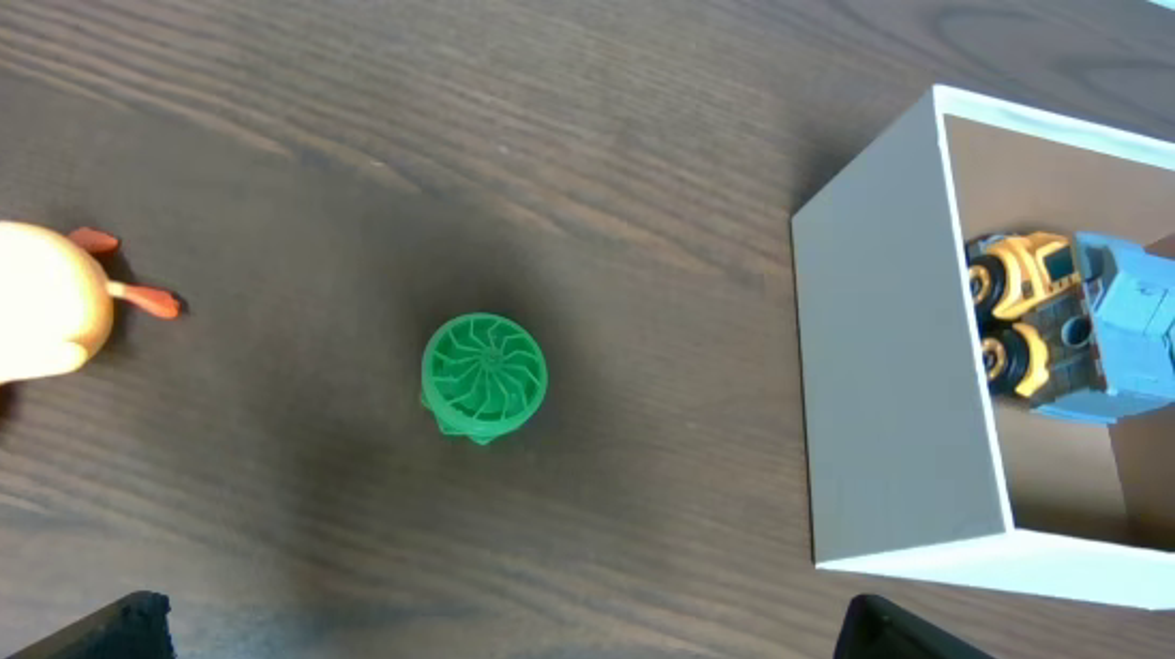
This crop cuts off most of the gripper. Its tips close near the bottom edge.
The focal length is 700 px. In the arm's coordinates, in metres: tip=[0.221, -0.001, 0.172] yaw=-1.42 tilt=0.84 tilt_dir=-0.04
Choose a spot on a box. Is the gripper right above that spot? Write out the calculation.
Box: pixel (972, 493)
Where the gripper would land: (387, 644)
Offset right in the image ≈ 0.184 m
Offset up in the image ≈ 0.049 m
Image right, in the arm's axes = (cos(yaw), sin(yaw)) = (cos(-1.42), sin(-1.42)) = (0.150, -0.989)
Image up, in the arm's axes = (-sin(yaw), cos(yaw)) = (0.989, 0.150)
Move = offset right × image right + offset up × image up = 0.184 × (0.150, -0.989) + 0.049 × (0.989, 0.150) = (0.076, -0.175) m
New position = tip + move = (0.221, -0.001) + (0.076, -0.175) = (0.297, -0.176) m
Length of the move = √(0.076² + (-0.175)²) = 0.191 m
Lined up (within 0.02 m)? 0.191 ≥ 0.02, so no
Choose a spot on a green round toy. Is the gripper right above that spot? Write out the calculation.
Green round toy: pixel (482, 356)
Where the gripper would land: (387, 644)
Offset right in the image ≈ 0.029 m
Offset up in the image ≈ 0.111 m
Image right, in the arm's axes = (cos(yaw), sin(yaw)) = (cos(-1.42), sin(-1.42)) = (0.150, -0.989)
Image up, in the arm's axes = (-sin(yaw), cos(yaw)) = (0.989, 0.150)
Move = offset right × image right + offset up × image up = 0.029 × (0.150, -0.989) + 0.111 × (0.989, 0.150) = (0.114, -0.012) m
New position = tip + move = (0.221, -0.001) + (0.114, -0.012) = (0.335, -0.013) m
Length of the move = √(0.114² + (-0.012)²) = 0.115 m
Lined up (within 0.02 m)? 0.115 ≥ 0.02, so no
